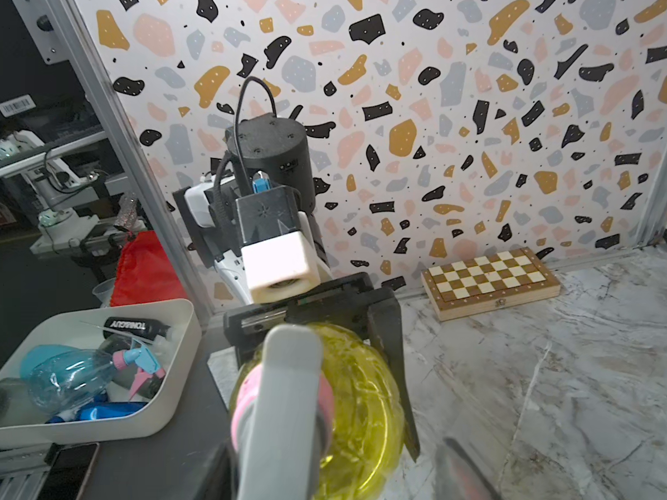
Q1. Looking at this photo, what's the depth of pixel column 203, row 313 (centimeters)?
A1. 81.8 cm

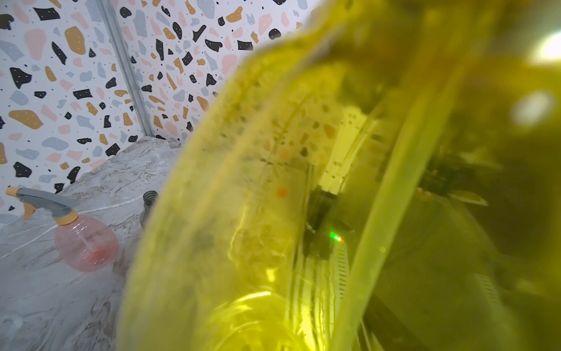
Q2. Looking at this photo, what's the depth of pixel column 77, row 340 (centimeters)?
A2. 33.2 cm

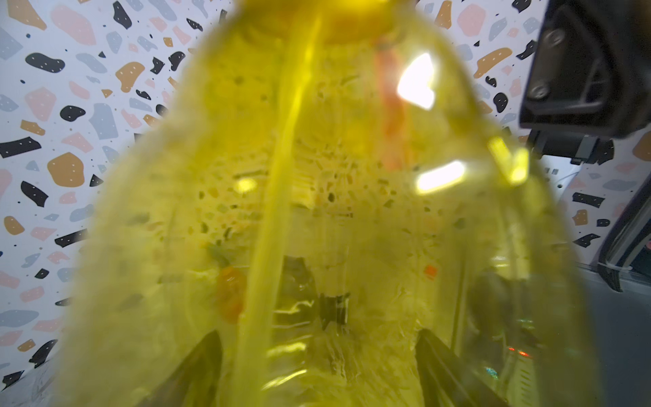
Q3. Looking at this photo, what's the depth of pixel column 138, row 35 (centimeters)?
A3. 51.4 cm

